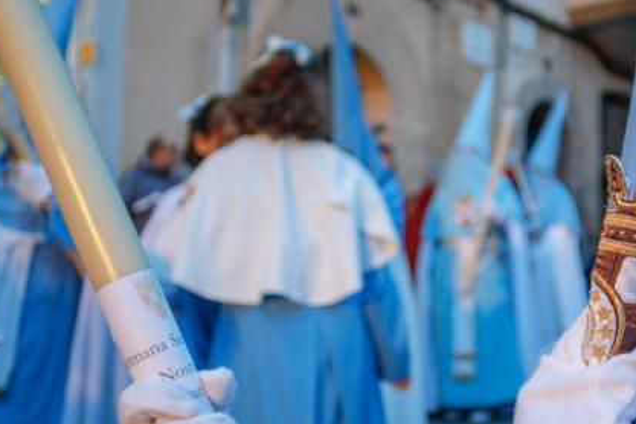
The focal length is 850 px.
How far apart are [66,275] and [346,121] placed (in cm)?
153

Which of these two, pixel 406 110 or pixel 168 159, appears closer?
pixel 168 159

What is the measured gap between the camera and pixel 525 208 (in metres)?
8.13

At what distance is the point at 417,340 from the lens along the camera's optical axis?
248 inches

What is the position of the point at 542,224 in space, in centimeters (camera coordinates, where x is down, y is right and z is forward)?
(13, 222, 817)

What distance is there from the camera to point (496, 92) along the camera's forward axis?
1116 cm

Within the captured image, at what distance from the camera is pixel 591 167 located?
1300 centimetres

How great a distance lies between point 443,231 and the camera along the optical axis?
7468mm

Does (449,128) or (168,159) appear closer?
(168,159)

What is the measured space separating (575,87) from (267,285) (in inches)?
426

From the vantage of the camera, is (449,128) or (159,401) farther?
(449,128)

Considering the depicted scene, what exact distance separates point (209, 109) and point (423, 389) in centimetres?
282

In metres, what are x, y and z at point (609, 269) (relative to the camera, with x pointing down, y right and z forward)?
(0.06, 0.30, 0.85)

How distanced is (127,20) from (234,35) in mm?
1042

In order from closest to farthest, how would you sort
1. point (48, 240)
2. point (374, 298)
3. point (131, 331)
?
point (131, 331)
point (374, 298)
point (48, 240)

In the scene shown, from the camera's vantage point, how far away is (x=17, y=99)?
3.11ft

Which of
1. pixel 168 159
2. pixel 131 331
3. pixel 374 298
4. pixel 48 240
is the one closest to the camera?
pixel 131 331

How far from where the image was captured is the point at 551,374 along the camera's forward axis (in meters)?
0.88

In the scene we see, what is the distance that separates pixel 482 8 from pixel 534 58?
55.9 inches

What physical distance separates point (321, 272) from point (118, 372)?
1.37m

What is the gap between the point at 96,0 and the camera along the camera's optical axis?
6.80 meters

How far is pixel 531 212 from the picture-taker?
8.08m

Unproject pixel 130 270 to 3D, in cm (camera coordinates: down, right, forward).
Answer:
(6, -18, 89)
